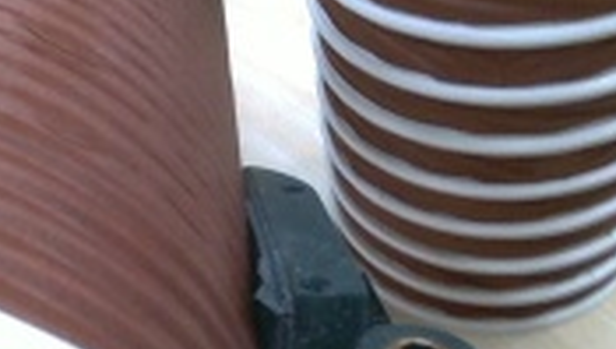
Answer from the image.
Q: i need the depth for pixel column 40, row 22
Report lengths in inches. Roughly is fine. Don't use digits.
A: Three inches
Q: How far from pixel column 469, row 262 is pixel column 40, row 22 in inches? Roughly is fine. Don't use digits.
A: Six inches
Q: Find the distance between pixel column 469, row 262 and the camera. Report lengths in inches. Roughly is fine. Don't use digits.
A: Eight inches
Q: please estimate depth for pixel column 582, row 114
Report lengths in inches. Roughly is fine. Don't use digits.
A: Seven inches
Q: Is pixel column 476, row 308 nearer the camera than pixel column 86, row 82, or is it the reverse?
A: Pixel column 86, row 82
